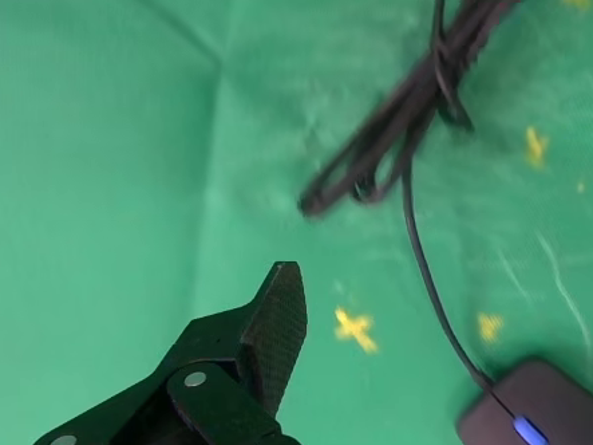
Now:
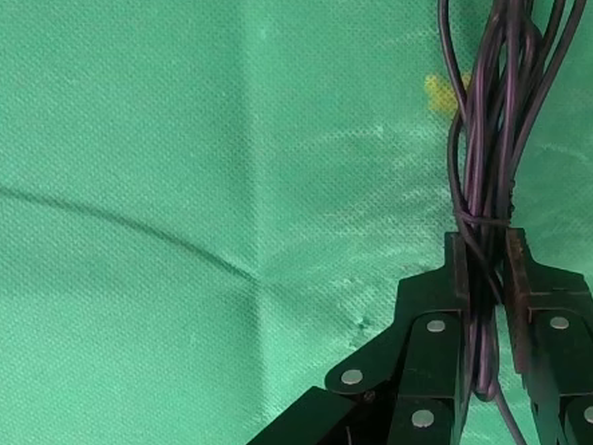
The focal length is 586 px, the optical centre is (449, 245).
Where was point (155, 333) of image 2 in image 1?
[115, 92]
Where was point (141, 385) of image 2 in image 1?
[90, 142]
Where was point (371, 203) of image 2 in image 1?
[344, 13]
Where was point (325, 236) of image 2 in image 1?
[297, 35]
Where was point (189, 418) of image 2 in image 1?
[133, 186]
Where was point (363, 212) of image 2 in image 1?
[335, 20]
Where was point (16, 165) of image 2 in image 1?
out of view
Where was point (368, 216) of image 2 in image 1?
[340, 25]
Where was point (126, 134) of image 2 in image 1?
out of view
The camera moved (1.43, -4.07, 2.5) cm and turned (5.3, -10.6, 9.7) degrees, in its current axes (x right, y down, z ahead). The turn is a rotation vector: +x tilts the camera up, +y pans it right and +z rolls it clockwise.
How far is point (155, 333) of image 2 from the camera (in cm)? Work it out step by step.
Same point in image 1: (115, 92)
Lens distortion: small
Without the rotation = (115, 92) rotated by (-5.3, 10.6, -9.7) degrees = (236, 203)
Parallax in y = 203 − 333 = -130 px
Pixels from centre = 203 − 245 = -42 px
Depth = (focal length × move down − pixels from centre × move ahead) ÷ parallax = (586 × (-4.07) − (-42) × 2.5) ÷ (-130) = (-2385.02 − (-105)) ÷ (-130) = -2280.02 ÷ (-130) = 17.5 cm
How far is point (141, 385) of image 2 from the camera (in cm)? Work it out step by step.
Same point in image 1: (90, 142)
Lens distortion: small
Without the rotation = (90, 142) rotated by (-5.3, 10.6, -9.7) degrees = (220, 251)
Parallax in y = 251 − 385 = -134 px
Pixels from centre = 251 − 245 = 6 px
Depth = (focal length × move down − pixels from centre × move ahead) ÷ parallax = (586 × (-4.07) − 6 × 2.5) ÷ (-134) = (-2385.02 − 15) ÷ (-134) = -2400.02 ÷ (-134) = 17.9 cm
